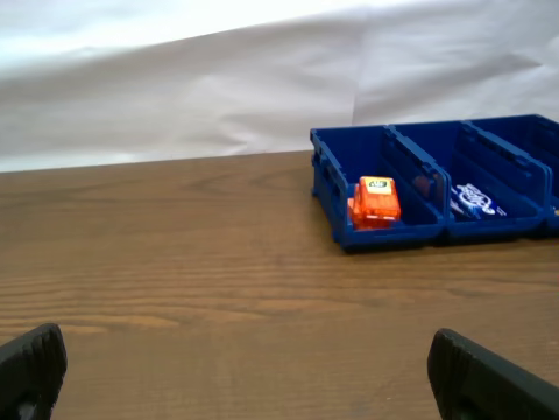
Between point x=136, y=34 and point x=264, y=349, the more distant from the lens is point x=136, y=34.
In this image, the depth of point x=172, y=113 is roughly 57.2 cm.
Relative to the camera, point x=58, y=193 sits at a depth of 51.8 cm.
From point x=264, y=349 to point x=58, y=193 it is 40.3 cm.
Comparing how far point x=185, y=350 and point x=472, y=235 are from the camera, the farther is point x=472, y=235.
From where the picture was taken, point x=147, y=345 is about 29.7 cm away.
